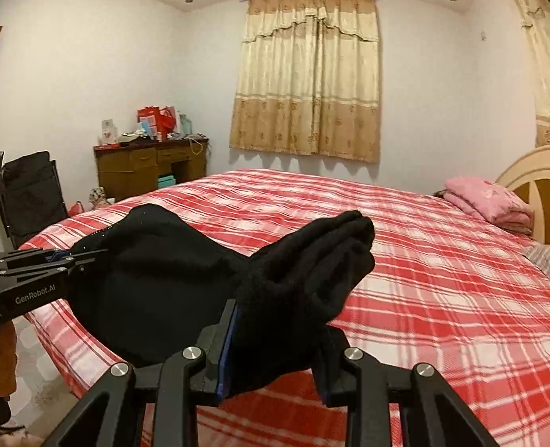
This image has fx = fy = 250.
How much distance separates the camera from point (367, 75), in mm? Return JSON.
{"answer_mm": 1950}
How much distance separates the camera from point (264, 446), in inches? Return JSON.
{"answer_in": 5.8}
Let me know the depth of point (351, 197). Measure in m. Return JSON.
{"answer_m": 1.067}
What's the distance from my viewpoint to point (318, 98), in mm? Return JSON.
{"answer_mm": 2156}
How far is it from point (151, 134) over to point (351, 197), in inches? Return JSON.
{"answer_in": 83.3}
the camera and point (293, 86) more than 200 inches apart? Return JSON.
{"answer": false}
